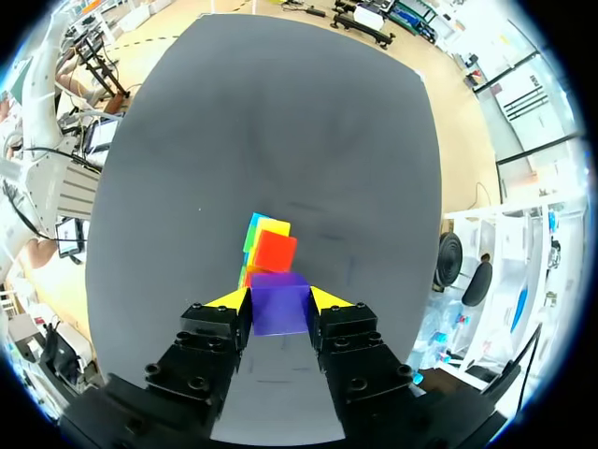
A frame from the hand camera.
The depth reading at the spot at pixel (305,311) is 0.102 m.
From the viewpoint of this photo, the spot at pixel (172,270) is 0.247 m away.
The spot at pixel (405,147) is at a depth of 0.327 m.
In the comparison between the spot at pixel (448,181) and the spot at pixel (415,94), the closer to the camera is the spot at pixel (415,94).
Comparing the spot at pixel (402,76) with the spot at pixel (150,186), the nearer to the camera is the spot at pixel (150,186).
